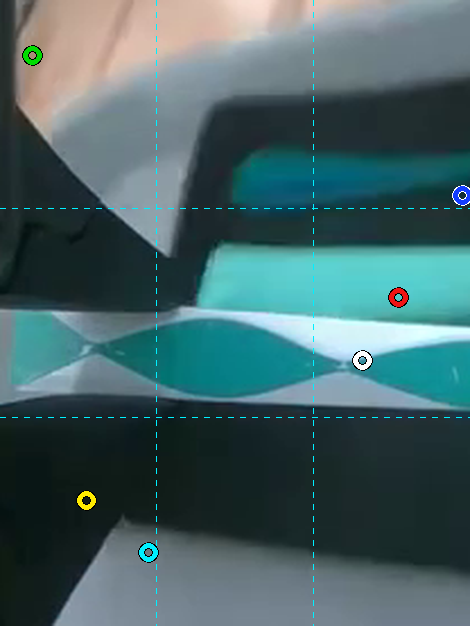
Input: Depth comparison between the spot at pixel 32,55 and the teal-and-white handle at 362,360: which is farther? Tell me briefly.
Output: the spot at pixel 32,55
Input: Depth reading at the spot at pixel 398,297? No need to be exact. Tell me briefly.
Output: Approximately 0.15 m.
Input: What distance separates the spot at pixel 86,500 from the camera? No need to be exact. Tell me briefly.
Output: Somewhere near 0.07 m.
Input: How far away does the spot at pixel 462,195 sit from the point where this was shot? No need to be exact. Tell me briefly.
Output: Approximately 0.17 m.
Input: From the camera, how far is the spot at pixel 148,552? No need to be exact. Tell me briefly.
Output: Maybe 0.17 m.
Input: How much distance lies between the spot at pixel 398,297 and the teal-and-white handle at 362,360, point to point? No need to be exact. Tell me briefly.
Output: It comes to 0.06 m.
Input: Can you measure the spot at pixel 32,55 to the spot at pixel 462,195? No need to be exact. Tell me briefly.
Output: 0.21 m
